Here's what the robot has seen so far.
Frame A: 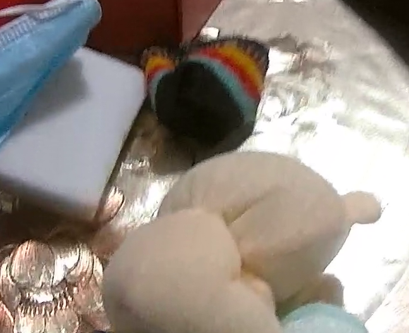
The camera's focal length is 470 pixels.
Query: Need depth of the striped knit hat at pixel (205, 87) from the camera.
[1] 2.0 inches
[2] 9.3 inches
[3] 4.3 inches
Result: [2] 9.3 inches
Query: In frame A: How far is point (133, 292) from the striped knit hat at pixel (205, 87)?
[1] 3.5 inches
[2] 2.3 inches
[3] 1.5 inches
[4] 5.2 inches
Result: [4] 5.2 inches
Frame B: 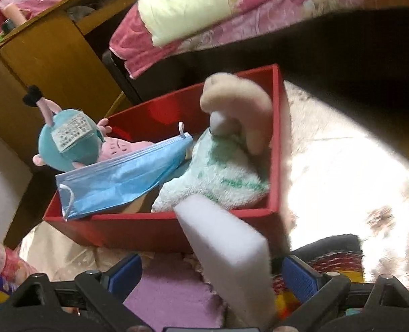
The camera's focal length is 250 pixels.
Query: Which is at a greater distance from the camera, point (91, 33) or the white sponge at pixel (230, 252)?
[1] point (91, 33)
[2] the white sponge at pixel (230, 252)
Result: [1] point (91, 33)
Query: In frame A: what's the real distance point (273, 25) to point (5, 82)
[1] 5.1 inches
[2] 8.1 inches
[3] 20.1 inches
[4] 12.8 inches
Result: [2] 8.1 inches
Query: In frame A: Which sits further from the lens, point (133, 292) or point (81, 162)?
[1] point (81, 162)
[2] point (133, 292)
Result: [1] point (81, 162)
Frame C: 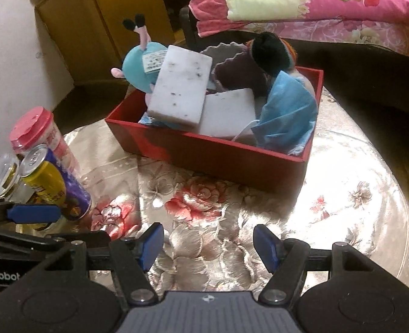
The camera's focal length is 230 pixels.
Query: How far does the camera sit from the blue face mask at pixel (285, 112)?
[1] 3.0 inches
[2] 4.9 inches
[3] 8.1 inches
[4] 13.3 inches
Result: [3] 8.1 inches
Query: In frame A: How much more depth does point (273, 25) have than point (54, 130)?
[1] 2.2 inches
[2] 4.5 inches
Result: [2] 4.5 inches
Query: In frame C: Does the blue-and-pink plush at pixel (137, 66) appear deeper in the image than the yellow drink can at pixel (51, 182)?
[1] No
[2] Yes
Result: [2] Yes
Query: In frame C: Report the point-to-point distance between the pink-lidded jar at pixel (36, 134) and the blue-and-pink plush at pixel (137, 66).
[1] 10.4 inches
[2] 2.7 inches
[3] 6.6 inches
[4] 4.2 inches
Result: [3] 6.6 inches
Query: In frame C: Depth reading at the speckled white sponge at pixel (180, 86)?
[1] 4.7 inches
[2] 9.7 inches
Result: [2] 9.7 inches
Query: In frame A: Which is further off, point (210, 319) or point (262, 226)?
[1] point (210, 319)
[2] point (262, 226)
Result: [2] point (262, 226)
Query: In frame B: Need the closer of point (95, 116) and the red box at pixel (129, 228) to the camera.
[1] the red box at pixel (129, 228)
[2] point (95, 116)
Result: [1] the red box at pixel (129, 228)
